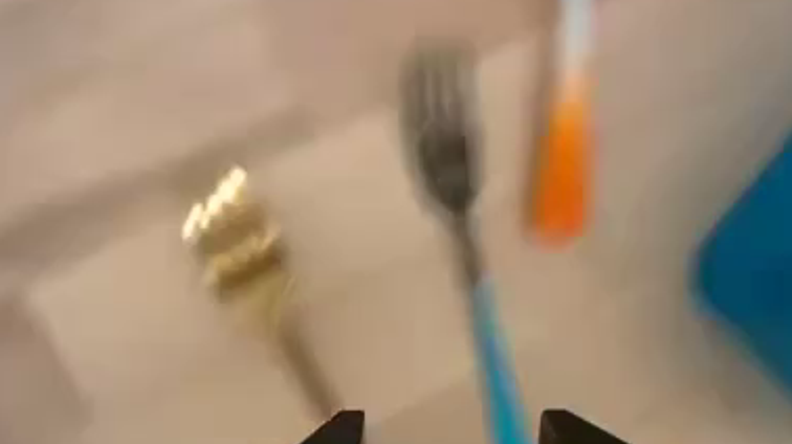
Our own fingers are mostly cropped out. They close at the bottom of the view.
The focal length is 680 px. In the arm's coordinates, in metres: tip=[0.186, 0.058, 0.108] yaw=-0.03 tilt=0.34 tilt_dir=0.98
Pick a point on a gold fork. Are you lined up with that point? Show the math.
Gold fork: at (260, 294)
Where the gripper would land: (353, 353)
Offset right in the image ≈ -0.031 m
Offset up in the image ≈ 0.020 m
Image right, in the arm's axes = (cos(yaw), sin(yaw)) = (cos(-0.03), sin(-0.03)) = (1.000, -0.030)
Image up, in the arm's axes = (-sin(yaw), cos(yaw)) = (0.030, 1.000)
Move = offset right * image right + offset up * image up = -0.031 * (1.000, -0.030) + 0.020 * (0.030, 1.000) = (-0.030, 0.021) m
Goal = tip + move = (0.186, 0.058) + (-0.030, 0.021) = (0.156, 0.079) m
Distance to move = sqrt((-0.030)^2 + 0.021^2) = 0.037 m
Lined up (within 0.02 m)? 0.037 >= 0.02, so no
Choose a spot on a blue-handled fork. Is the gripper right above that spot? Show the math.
Blue-handled fork: at (470, 294)
Where the gripper would land: (353, 353)
Offset right in the image ≈ 0.040 m
Offset up in the image ≈ 0.019 m
Image right, in the arm's axes = (cos(yaw), sin(yaw)) = (cos(-0.03), sin(-0.03)) = (1.000, -0.030)
Image up, in the arm's axes = (-sin(yaw), cos(yaw)) = (0.030, 1.000)
Move = offset right * image right + offset up * image up = 0.040 * (1.000, -0.030) + 0.019 * (0.030, 1.000) = (0.041, 0.018) m
Goal = tip + move = (0.186, 0.058) + (0.041, 0.018) = (0.227, 0.076) m
Distance to move = sqrt(0.041^2 + 0.018^2) = 0.045 m
Lined up (within 0.02 m)? 0.045 >= 0.02, so no
